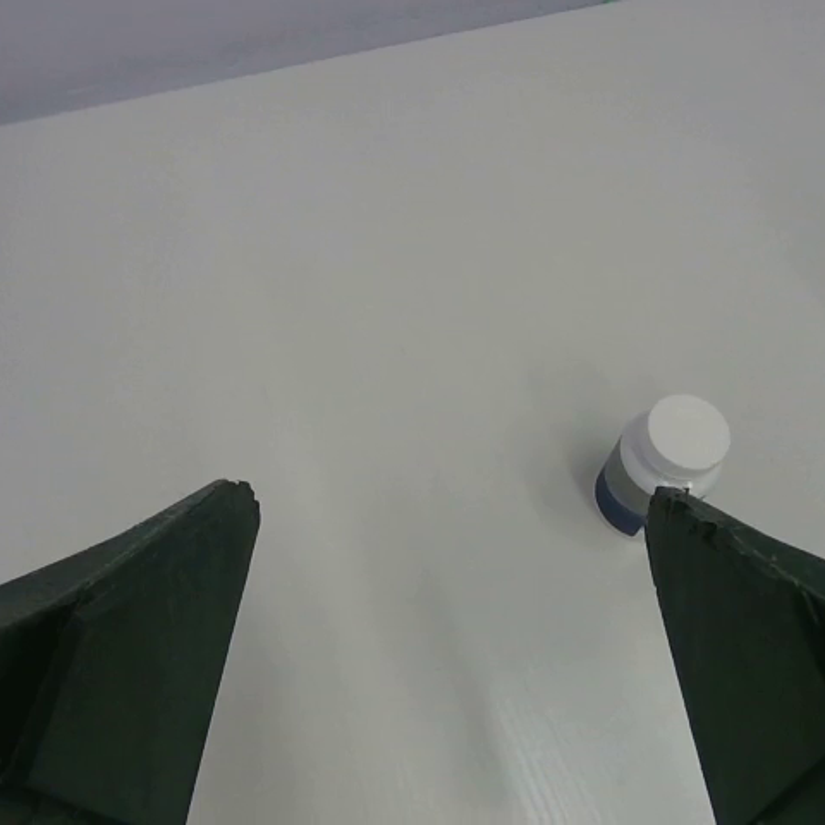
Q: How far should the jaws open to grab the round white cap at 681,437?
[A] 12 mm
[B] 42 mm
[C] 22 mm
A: B
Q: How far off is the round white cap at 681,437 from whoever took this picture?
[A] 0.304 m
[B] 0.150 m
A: A
